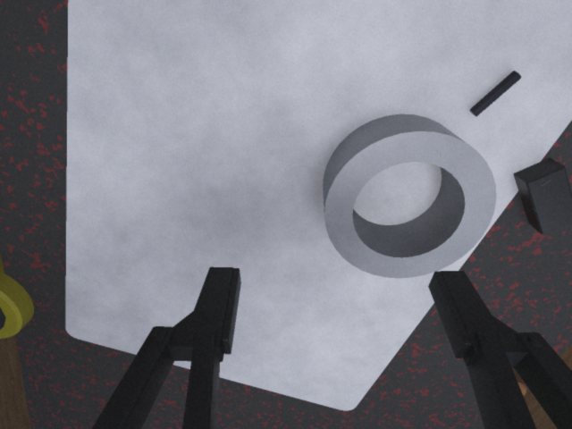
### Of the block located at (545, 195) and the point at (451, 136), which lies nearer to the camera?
The closer one is the point at (451, 136).

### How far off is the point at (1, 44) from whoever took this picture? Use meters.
About 0.247 meters.

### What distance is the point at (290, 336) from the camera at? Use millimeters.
372 millimeters from the camera.

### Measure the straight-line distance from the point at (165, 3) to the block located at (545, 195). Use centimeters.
The distance is about 30.4 centimeters.

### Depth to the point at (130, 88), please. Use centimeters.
Looks like 25.5 centimeters.

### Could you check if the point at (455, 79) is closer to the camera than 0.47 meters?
yes

